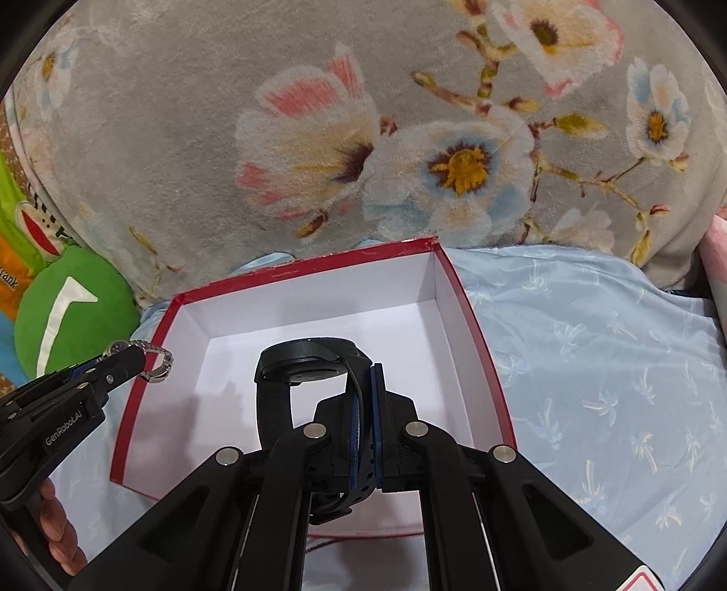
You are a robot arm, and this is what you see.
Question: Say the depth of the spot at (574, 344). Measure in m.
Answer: 0.253 meters

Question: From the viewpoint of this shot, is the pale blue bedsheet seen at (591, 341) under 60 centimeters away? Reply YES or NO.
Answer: YES

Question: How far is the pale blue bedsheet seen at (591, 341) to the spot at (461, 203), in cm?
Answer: 22.8 centimeters

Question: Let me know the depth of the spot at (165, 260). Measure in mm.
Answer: 382 millimeters

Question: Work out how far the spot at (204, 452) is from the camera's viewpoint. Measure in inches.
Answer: 9.6 inches

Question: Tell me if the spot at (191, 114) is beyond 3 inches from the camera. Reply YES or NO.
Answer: YES

